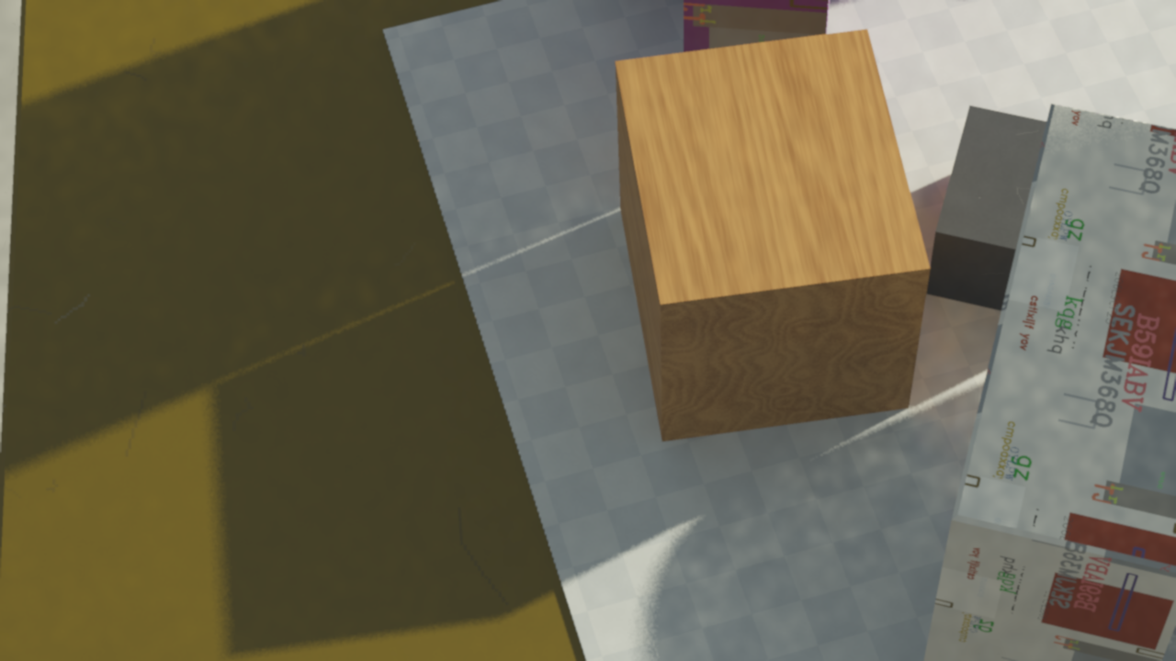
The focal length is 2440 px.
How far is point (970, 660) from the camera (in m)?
0.45
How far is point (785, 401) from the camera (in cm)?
60.8
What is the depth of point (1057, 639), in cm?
43.4
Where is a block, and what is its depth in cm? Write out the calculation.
Position in the image: (769, 234)
Endpoints: (748, 44), (800, 422)
Size in the image = √((800 − 748)² + (422 − 44)²) = 382 px
True size ≈ 9.6 cm
Depth = focal length × true size / size in the image = 2440 × 9.6 / 382 = 61.3 cm
